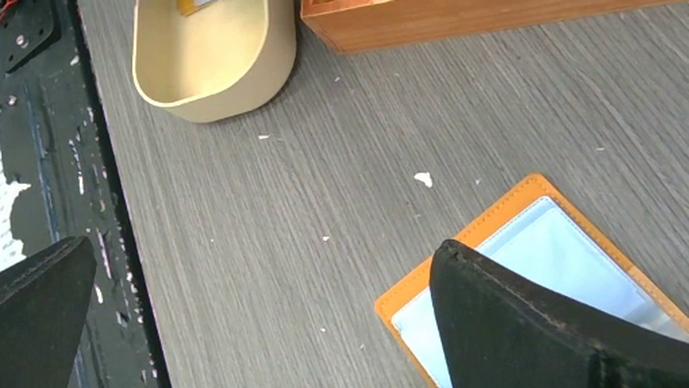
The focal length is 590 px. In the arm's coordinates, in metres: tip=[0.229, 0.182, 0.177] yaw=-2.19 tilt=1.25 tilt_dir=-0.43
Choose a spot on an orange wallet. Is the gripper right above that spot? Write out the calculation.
Orange wallet: at (527, 256)
Where the gripper would land: (420, 312)
Error right in the image: about 0.052 m
Error up in the image: about 0.021 m
Image right, in the arm's axes = (cos(yaw), sin(yaw)) = (cos(-2.19), sin(-2.19)) = (-0.580, -0.814)
Image up, in the arm's axes = (-sin(yaw), cos(yaw)) = (0.814, -0.580)
Move = error right * image right + error up * image up = 0.052 * (-0.580, -0.814) + 0.021 * (0.814, -0.580) = (-0.013, -0.055) m
Target = tip + move = (0.229, 0.182) + (-0.013, -0.055) = (0.216, 0.127) m
Distance to move = sqrt((-0.013)^2 + (-0.055)^2) = 0.057 m
Lined up (within 0.02 m)? 0.057 >= 0.02, so no
